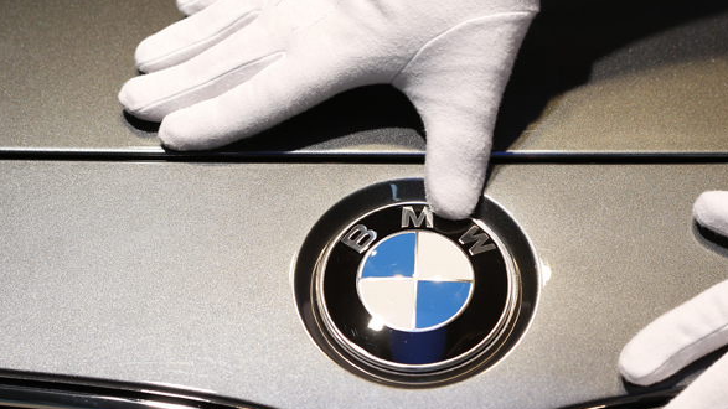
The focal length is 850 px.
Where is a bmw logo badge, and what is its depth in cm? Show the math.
Pixel: (413, 286)
Edge pixels: (294, 277), (535, 296)
Apparent size = √((535 − 294)² + (296 − 277)²) = 242 px
Real size ≈ 9.2 cm
Depth = focal length × real size / apparent size = 850 × 9.2 / 242 = 32.3 cm
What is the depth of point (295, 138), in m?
0.358
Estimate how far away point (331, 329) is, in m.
0.317
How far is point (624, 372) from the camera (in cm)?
30.6
